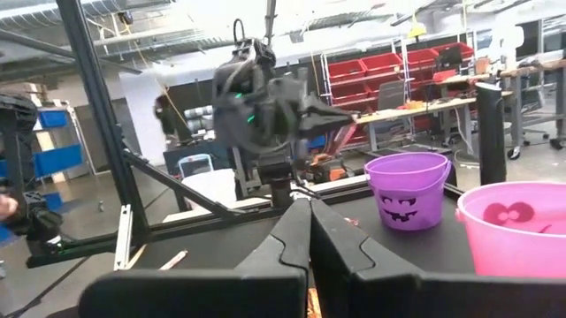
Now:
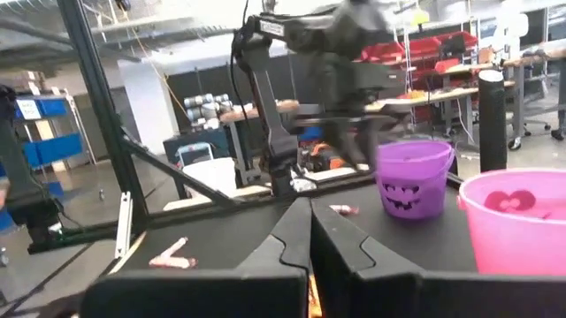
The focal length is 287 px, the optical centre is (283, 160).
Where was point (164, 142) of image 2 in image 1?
[165, 153]
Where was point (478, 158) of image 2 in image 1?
[477, 168]
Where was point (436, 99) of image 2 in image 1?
[434, 109]
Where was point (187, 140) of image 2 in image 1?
[188, 151]
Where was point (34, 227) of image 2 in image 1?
[34, 240]
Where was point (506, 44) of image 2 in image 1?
[502, 55]
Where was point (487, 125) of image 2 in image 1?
[486, 136]
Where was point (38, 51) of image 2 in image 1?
[41, 64]
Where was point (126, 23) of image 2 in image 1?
[127, 36]
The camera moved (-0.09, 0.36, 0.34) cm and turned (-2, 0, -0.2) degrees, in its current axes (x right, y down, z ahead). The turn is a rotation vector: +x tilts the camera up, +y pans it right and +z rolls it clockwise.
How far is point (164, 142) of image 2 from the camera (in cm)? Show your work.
Same point in image 1: (165, 153)
Lens distortion: small
With the camera's turn undone = (165, 153) rotated by (2, 0, 0.2) degrees = (165, 143)
Disparity in x = 165 - 164 = 1 px, too small to triangulate
Depth by eye ~ 269.8 cm
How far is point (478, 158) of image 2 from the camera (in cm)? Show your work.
Same point in image 1: (477, 168)
Lens distortion: small
With the camera's turn undone = (477, 168) rotated by (2, 0, 0.2) degrees = (477, 159)
Disparity in x = 477 - 478 = -1 px, too small to triangulate
Depth by eye ~ 321.6 cm
